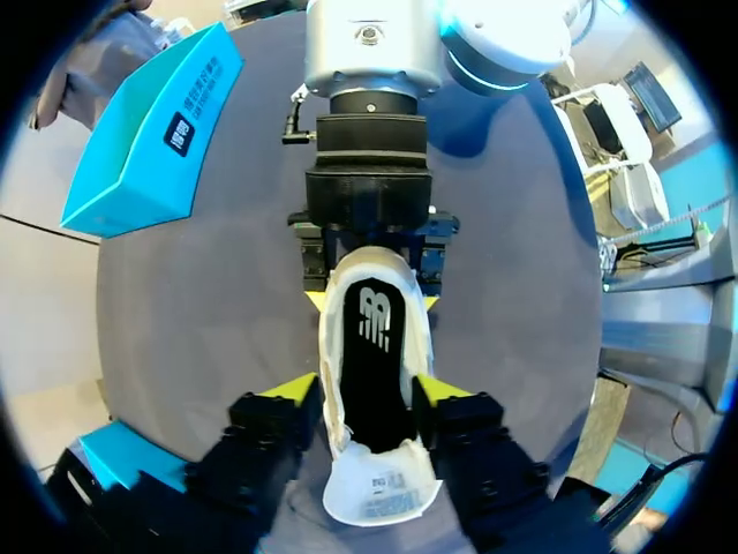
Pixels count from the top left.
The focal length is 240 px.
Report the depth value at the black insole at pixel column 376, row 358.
Around 0.226 m.
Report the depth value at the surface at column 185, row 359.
Around 0.261 m.
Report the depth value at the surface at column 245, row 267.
Around 0.270 m.
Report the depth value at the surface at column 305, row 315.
Around 0.265 m.
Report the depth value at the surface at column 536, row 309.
Around 0.262 m.
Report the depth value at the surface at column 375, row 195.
Around 0.107 m.
